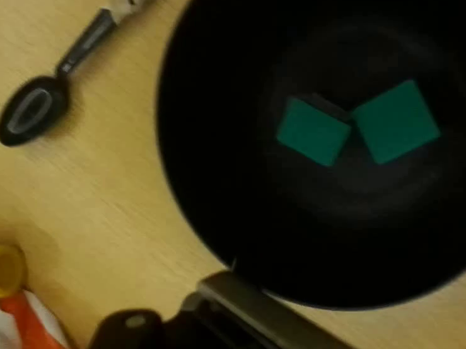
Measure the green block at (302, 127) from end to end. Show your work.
Physical size ≈ 3.3 cm
Edges: (283, 117), (340, 148)
Apparent size = √((340 − 283)² + (148 − 117)²) = 65 px
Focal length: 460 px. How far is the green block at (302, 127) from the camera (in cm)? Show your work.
Depth = focal length × physical size / apparent size = 460 × 3.3 / 65 = 23.4 cm
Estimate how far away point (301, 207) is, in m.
0.273
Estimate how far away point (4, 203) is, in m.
0.343
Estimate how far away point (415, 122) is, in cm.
22.5
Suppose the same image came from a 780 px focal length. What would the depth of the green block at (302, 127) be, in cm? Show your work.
Depth = focal length × physical size / apparent size = 780 × 3.3 / 65 = 39.6 cm
